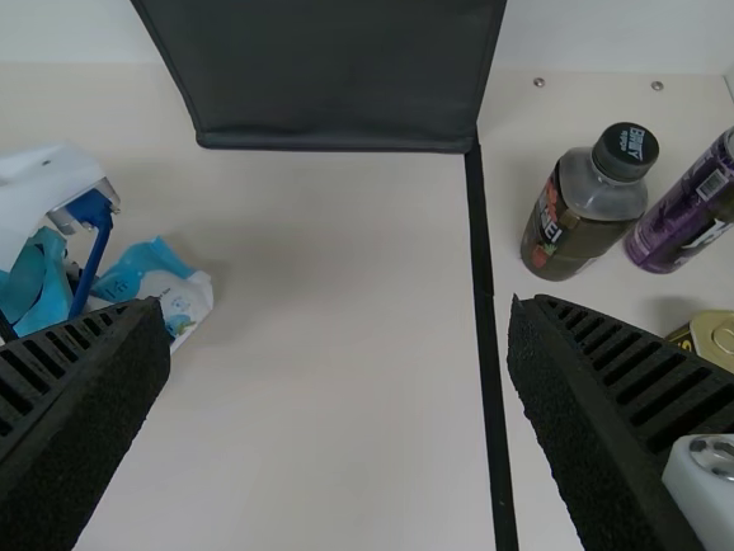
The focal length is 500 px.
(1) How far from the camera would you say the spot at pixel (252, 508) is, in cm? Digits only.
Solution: 39.4
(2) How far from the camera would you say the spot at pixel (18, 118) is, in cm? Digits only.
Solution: 56.6
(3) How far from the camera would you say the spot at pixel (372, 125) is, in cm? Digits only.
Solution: 51.8
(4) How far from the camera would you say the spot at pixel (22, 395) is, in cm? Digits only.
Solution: 7.8
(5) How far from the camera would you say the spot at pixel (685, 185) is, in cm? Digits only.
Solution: 40.3
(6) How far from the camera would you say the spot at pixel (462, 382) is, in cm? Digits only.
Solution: 43.8
